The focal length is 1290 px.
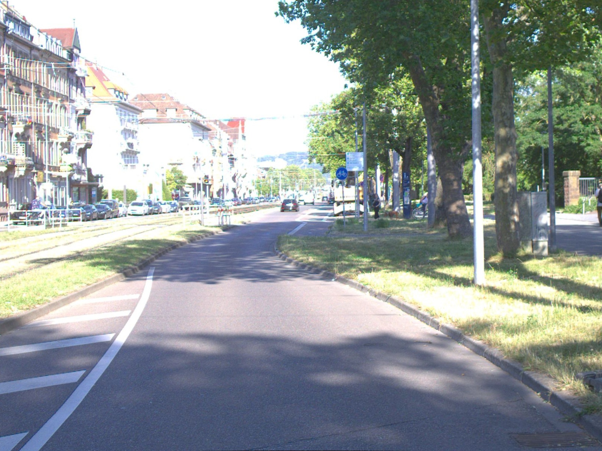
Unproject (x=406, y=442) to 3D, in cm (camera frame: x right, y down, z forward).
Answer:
(69, 142, 844)

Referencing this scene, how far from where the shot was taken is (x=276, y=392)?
1081 cm

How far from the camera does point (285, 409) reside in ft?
32.2

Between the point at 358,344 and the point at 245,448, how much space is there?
6.54 m

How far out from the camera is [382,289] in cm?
2297

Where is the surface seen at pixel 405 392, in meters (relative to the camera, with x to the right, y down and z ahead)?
(0.86, 1.38, 10.71)

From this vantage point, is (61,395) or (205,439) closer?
(205,439)

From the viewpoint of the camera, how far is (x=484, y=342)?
1373 centimetres

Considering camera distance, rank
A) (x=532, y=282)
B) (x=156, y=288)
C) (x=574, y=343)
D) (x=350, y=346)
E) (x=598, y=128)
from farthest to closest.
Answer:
(x=598, y=128)
(x=156, y=288)
(x=532, y=282)
(x=350, y=346)
(x=574, y=343)

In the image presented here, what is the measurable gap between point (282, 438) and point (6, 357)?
5736 mm

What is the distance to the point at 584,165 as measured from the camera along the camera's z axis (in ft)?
248

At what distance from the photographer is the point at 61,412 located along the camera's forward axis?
32.2ft

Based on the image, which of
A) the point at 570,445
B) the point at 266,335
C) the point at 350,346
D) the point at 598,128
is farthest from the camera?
the point at 598,128

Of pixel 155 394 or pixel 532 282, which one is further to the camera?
pixel 532 282

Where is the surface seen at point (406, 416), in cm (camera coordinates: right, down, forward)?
(78, 140, 950)

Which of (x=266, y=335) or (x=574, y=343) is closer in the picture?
(x=574, y=343)

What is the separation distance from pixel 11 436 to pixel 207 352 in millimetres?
5373

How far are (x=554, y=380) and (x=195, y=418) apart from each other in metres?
3.03

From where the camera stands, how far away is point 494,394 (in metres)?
10.6

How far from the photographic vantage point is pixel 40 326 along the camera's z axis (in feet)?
56.3

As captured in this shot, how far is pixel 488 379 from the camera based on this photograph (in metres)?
11.5

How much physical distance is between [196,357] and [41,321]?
4.41 metres

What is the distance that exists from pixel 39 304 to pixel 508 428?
11.5 m
